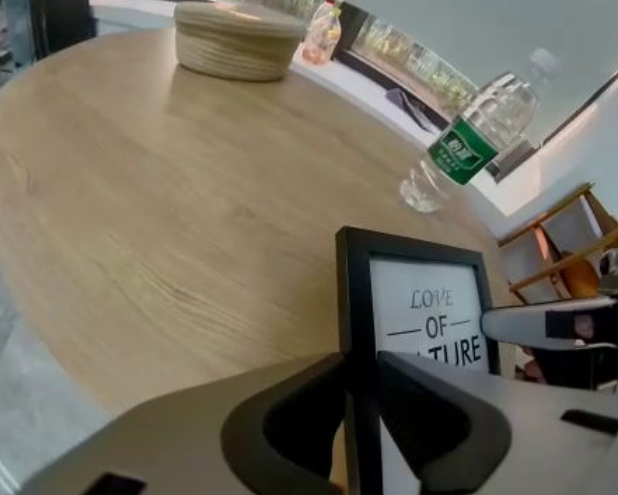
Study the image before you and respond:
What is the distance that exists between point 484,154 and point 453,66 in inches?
34.82

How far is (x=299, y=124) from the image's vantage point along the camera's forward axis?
0.909 ft

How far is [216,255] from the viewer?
161 millimetres

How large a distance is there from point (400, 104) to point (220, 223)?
0.894 meters

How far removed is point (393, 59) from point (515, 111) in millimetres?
955

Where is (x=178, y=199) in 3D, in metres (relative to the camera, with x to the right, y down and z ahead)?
(-0.111, -0.039, 0.172)

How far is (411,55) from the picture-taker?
67.4 centimetres

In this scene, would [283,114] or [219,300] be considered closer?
[219,300]

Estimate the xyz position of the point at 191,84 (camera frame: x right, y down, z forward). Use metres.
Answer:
(-0.176, -0.222, 0.250)

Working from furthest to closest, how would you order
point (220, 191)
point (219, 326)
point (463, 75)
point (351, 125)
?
point (463, 75)
point (351, 125)
point (220, 191)
point (219, 326)

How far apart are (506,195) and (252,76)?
1.046 m

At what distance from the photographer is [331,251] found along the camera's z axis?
0.638 ft

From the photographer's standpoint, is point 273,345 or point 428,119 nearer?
point 273,345

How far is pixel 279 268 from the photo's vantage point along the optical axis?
172mm

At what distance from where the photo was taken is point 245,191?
197mm

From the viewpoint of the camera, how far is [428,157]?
0.226 metres

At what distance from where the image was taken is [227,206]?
0.601ft

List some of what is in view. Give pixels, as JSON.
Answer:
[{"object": "round woven bowl", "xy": [238, 39]}]
